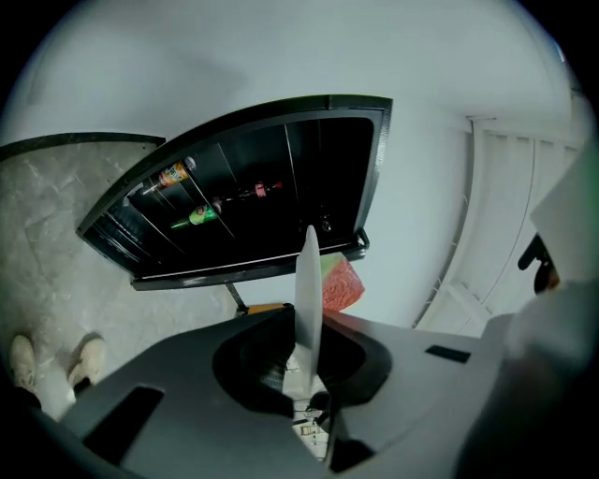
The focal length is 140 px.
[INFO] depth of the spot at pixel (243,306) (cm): 146.1
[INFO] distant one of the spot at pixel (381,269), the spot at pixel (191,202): spot at pixel (381,269)
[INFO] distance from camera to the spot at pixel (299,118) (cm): 17.9
